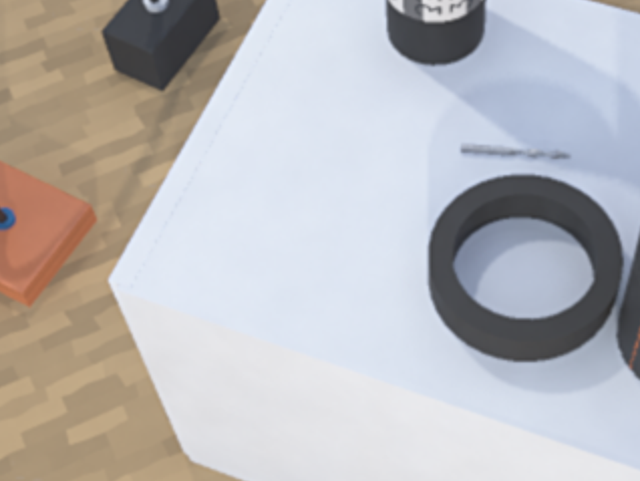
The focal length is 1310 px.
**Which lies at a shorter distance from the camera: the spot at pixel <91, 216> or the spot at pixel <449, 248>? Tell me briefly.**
The closer one is the spot at pixel <449, 248>.

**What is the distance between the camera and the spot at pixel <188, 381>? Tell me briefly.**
Estimated at 0.796 m.

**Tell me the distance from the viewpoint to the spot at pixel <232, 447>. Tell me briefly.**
Its depth is about 0.869 m.

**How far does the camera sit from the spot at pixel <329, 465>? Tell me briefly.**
That's 0.822 m.

